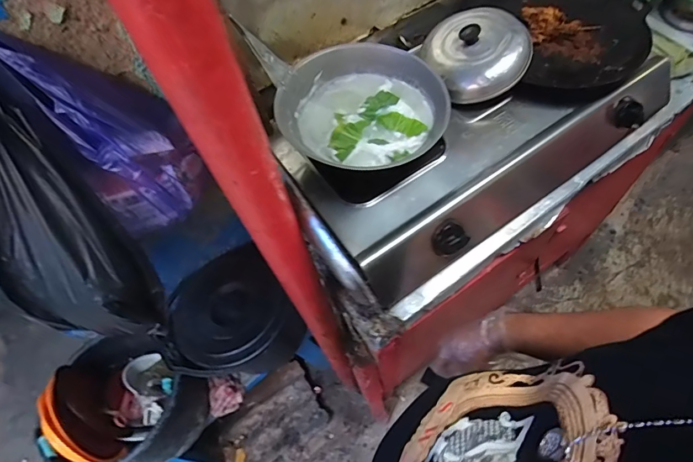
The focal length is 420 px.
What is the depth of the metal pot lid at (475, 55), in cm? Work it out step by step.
Opposite edges: (442, 79), (522, 22)
Physical size ≈ 16.7 cm
Size in the image = √((522 − 442)² + (79 − 22)²) = 98 px
Distance from the camera = focal length × physical size ÷ size in the image = 420 × 16.7 ÷ 98 = 71.6 cm
